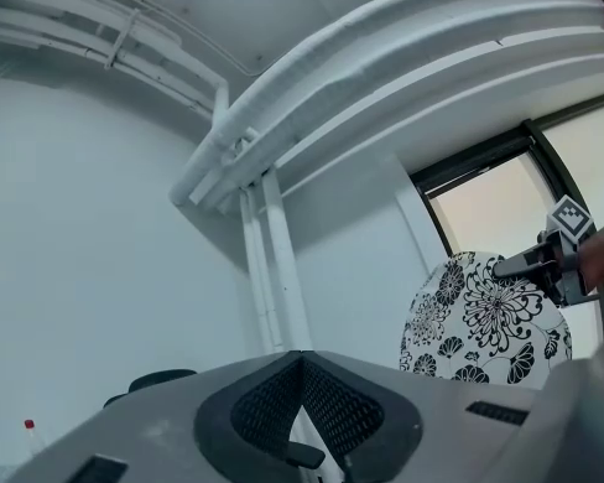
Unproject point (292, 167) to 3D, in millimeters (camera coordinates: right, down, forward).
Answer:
(-53, -439, 1082)

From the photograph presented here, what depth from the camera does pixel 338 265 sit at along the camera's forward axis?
2.911 feet

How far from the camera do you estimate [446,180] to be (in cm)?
89.9

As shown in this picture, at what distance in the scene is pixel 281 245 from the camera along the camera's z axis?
2.732 ft

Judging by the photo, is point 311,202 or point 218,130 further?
point 311,202

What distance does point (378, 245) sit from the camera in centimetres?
79.9

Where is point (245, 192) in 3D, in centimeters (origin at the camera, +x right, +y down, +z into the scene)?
(-31.9, -28.3, 103.5)

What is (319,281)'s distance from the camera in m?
0.92

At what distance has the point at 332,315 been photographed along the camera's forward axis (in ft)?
2.77

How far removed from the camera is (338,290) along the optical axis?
858 millimetres

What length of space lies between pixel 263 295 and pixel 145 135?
1.27 meters

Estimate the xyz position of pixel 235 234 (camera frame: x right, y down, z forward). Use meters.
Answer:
(-0.464, -0.052, 1.271)

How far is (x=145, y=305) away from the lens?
62.2cm

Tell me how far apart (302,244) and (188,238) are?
64.3 cm

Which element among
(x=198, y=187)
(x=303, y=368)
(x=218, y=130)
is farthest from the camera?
(x=198, y=187)

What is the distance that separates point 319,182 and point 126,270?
1.05 meters

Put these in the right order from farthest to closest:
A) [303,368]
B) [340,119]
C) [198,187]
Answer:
[198,187] > [340,119] > [303,368]

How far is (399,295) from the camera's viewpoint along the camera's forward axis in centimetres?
70.3

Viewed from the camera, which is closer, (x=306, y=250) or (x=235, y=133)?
(x=235, y=133)

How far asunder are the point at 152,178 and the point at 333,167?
1.04 metres

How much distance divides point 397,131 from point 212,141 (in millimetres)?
892

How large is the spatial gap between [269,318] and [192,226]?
0.70 metres

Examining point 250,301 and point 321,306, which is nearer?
point 321,306
